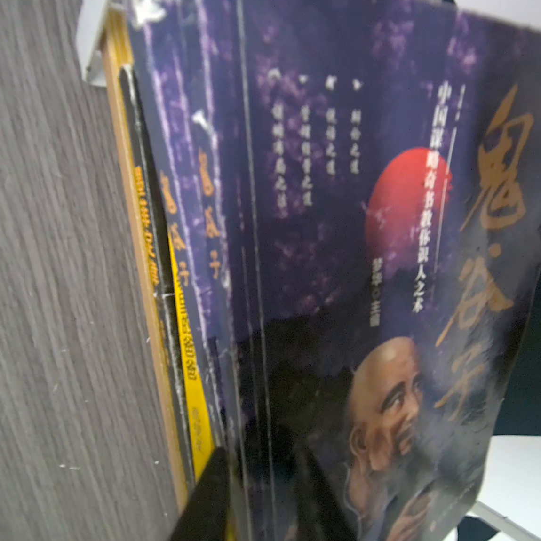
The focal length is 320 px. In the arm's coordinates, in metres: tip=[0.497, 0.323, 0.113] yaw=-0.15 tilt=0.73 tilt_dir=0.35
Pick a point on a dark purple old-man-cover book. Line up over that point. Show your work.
Dark purple old-man-cover book: pixel (372, 242)
Spot straight below the gripper: (271, 462)
Gap right in the image ≈ 0.018 m
Gap up in the image ≈ 0.061 m
Image right, in the arm's axes = (cos(yaw), sin(yaw)) = (cos(-0.15), sin(-0.15)) = (0.989, -0.149)
Image up, in the arm's axes = (-sin(yaw), cos(yaw)) = (0.149, 0.989)
Move = gap right × image right + gap up × image up = 0.018 × (0.989, -0.149) + 0.061 × (0.149, 0.989) = (0.027, 0.058) m
Target = tip + move = (0.497, 0.323) + (0.027, 0.058) = (0.524, 0.381) m
Length of the move = √(0.027² + 0.058²) = 0.064 m
Already lined up (within 0.02 m)? 0.064 ≥ 0.02, so no
